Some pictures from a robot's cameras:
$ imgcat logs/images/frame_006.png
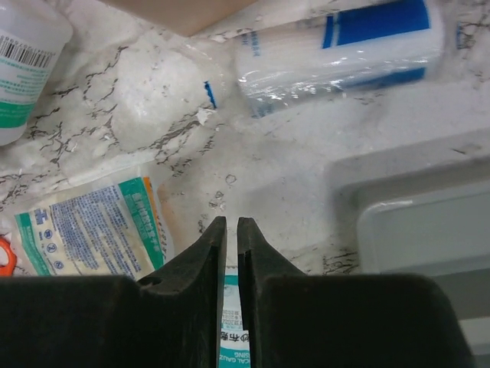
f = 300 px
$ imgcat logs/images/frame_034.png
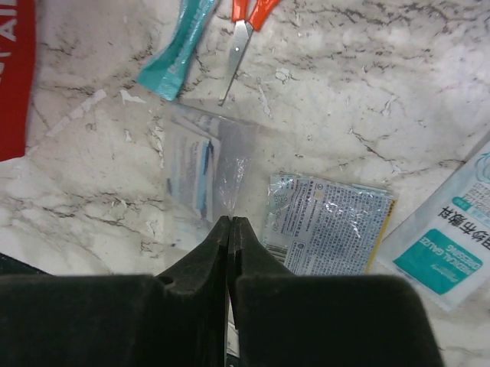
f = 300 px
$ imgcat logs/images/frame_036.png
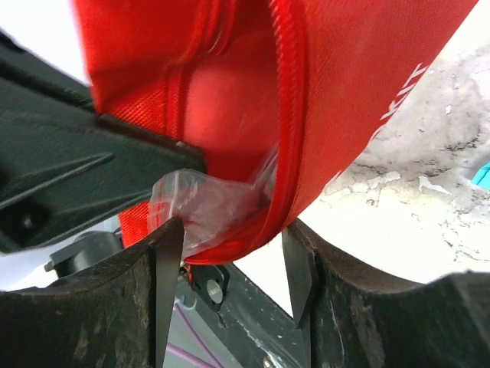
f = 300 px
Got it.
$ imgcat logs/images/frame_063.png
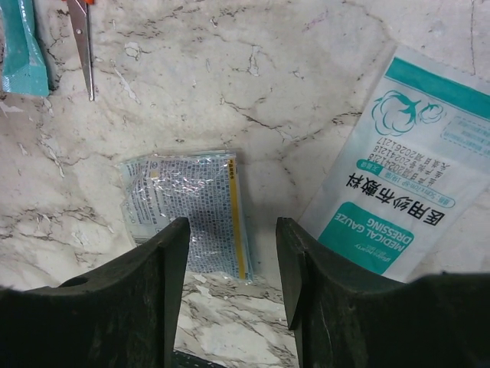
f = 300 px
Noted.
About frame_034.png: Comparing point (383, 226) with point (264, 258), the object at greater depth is point (383, 226).
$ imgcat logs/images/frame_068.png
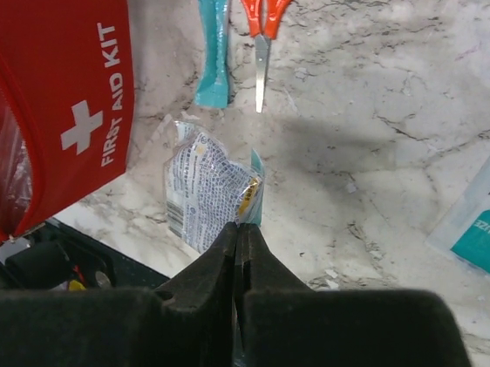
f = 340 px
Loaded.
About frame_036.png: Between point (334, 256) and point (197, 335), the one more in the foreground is point (334, 256).
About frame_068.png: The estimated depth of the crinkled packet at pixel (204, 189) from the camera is 15 cm.
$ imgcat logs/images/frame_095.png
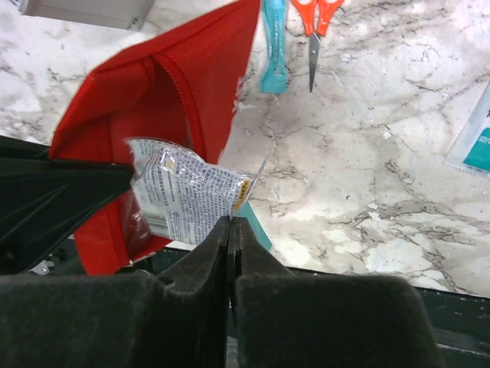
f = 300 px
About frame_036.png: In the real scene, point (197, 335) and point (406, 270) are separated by 34 cm, point to point.
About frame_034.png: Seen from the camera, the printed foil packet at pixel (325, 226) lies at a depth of 18 cm.
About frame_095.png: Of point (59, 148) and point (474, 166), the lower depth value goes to point (59, 148).
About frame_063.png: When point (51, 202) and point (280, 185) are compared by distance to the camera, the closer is point (280, 185).
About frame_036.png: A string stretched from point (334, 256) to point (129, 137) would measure 8 cm.
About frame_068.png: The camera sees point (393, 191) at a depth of 19 cm.
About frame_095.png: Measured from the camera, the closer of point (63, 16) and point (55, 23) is point (63, 16).
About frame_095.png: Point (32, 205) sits 15 cm from the camera.
